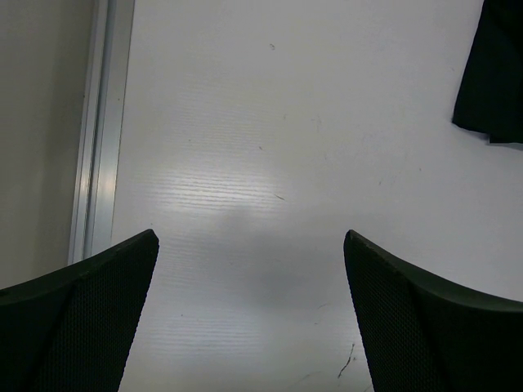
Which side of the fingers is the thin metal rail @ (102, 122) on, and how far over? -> Left by 16.8 centimeters.
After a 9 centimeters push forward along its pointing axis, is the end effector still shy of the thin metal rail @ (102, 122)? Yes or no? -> Yes.
